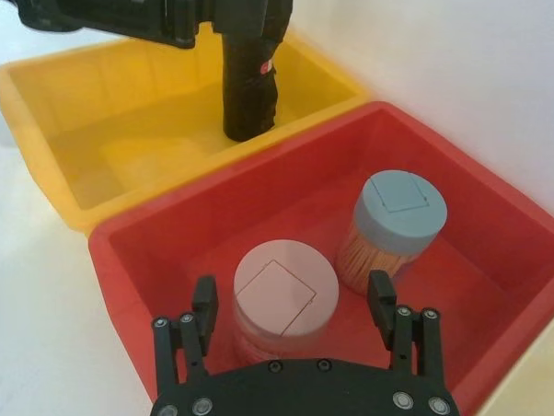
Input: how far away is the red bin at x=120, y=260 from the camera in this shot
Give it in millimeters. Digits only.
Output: 186
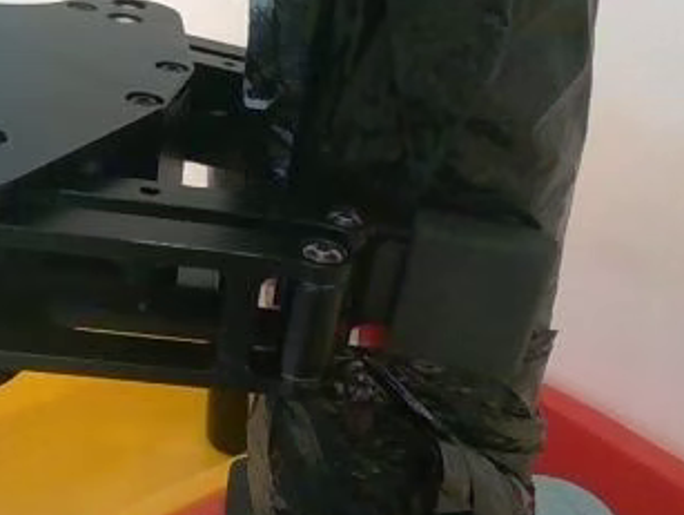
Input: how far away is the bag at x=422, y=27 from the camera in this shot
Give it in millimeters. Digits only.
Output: 101
